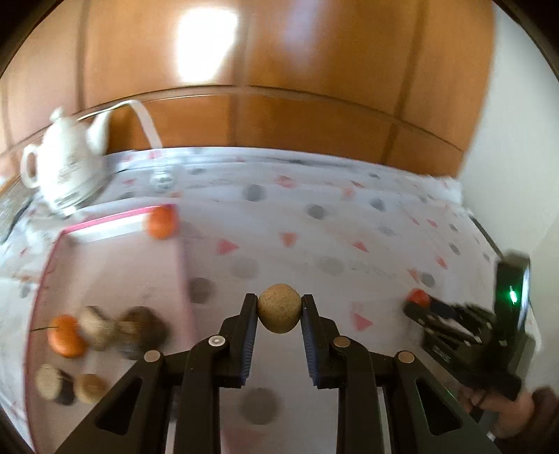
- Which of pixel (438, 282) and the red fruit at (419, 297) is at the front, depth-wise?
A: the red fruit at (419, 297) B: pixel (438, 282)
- A
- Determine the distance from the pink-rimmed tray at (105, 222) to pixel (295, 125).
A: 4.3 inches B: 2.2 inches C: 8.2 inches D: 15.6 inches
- D
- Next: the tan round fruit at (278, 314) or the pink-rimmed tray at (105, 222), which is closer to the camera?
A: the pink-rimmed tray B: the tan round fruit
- B
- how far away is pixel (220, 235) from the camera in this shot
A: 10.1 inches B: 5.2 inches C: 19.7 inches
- A
